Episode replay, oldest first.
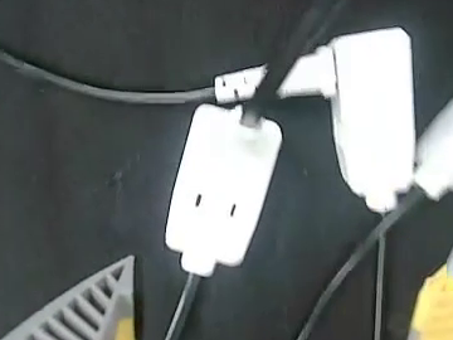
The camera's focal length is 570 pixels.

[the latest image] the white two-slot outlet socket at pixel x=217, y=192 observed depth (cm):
18
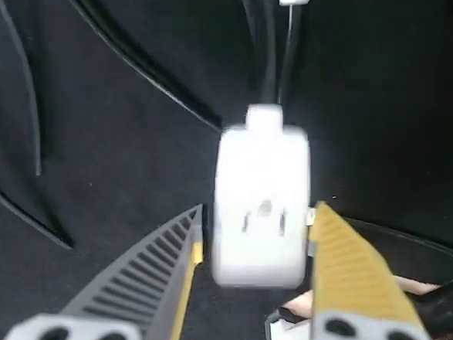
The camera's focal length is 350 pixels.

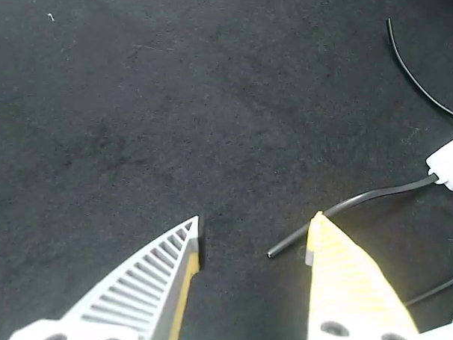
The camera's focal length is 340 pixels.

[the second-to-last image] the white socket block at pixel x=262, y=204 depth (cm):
11
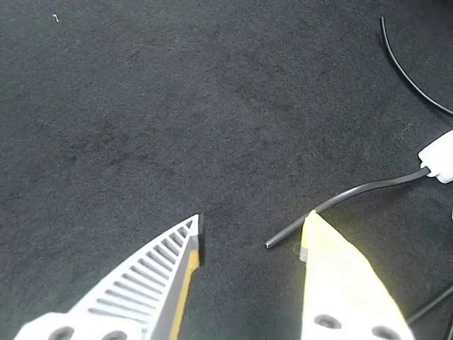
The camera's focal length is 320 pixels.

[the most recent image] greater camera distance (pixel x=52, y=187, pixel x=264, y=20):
pixel x=264, y=20
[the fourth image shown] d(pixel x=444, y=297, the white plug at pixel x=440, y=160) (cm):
9
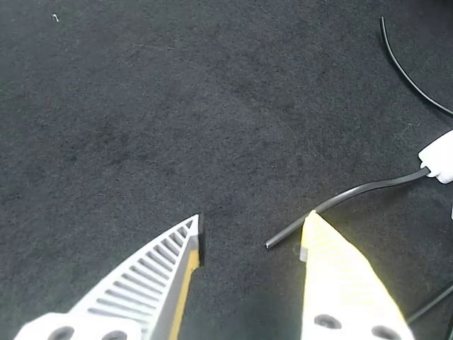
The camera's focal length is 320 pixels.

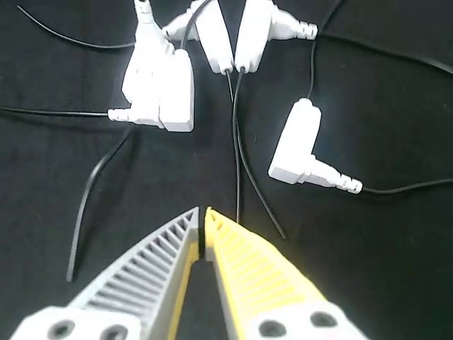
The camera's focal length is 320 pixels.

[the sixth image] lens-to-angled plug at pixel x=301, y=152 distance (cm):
21
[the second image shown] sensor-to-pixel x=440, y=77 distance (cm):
17
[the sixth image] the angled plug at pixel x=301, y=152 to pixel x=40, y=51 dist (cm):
23
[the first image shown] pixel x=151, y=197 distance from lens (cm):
20
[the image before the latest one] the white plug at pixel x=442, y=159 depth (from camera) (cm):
22
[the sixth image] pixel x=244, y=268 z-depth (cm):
10
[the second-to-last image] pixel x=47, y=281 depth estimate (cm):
18
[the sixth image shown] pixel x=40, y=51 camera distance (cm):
28
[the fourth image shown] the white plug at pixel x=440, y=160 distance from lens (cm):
22
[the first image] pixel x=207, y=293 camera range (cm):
21
